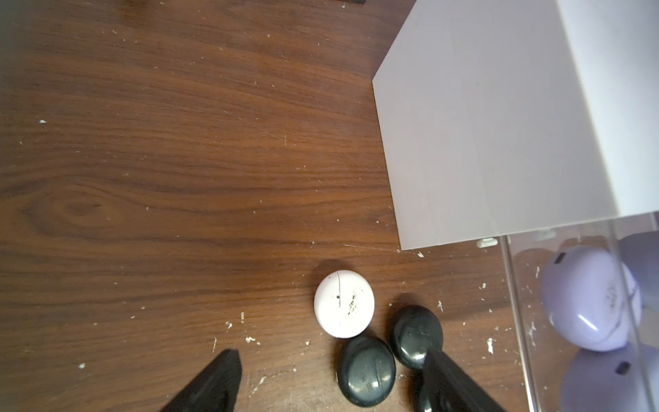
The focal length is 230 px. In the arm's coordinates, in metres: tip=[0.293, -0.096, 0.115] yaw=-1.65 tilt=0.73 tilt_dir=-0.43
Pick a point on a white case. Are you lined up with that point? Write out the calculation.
White case: at (344, 308)
Going straight down, the gripper lands at: (294, 311)
Gap right in the picture ≈ 0.036 m
Gap up in the picture ≈ 0.004 m
Picture right, in the arm's axes = (cos(yaw), sin(yaw)) = (cos(-1.65), sin(-1.65)) = (-0.079, -0.997)
Picture up, in the arm's axes = (-sin(yaw), cos(yaw)) = (0.997, -0.079)
Move = gap right × picture right + gap up × picture up = 0.036 × (-0.079, -0.997) + 0.004 × (0.997, -0.079) = (0.001, -0.036) m
Goal = tip + move = (0.293, -0.096) + (0.001, -0.036) = (0.294, -0.132) m
Length of the move = √(0.001² + (-0.036)²) = 0.036 m
Lined up (within 0.02 m)? 0.036 ≥ 0.02, so no
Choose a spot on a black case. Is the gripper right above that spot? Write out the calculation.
Black case: at (367, 371)
Going straight down, the gripper lands at: (294, 311)
Gap right in the picture ≈ 0.053 m
Gap up in the picture ≈ -0.039 m
Picture right, in the arm's axes = (cos(yaw), sin(yaw)) = (cos(-1.65), sin(-1.65)) = (-0.079, -0.997)
Picture up, in the arm's axes = (-sin(yaw), cos(yaw)) = (0.997, -0.079)
Move = gap right × picture right + gap up × picture up = 0.053 × (-0.079, -0.997) + (-0.039) × (0.997, -0.079) = (-0.043, -0.050) m
Goal = tip + move = (0.293, -0.096) + (-0.043, -0.050) = (0.250, -0.146) m
Length of the move = √((-0.043)² + (-0.050)²) = 0.066 m
Lined up (within 0.02 m)? 0.066 ≥ 0.02, so no
